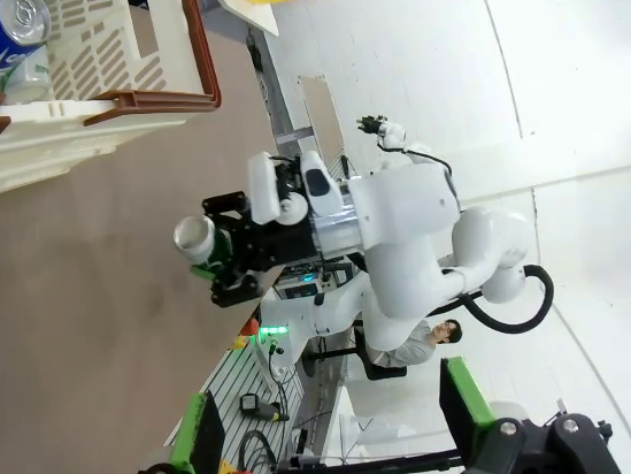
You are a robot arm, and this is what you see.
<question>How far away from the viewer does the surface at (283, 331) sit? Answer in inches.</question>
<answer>That's 42.0 in.</answer>
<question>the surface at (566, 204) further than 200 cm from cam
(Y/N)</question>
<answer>Y</answer>
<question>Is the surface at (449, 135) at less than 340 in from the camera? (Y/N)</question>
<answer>Y</answer>
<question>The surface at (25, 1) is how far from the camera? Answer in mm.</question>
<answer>It's roughly 205 mm from the lens.</answer>
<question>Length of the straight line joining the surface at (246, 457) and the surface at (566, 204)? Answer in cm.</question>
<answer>Straight line: 445.2 cm.</answer>
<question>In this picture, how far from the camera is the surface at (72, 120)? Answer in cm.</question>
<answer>About 18.3 cm from the camera.</answer>
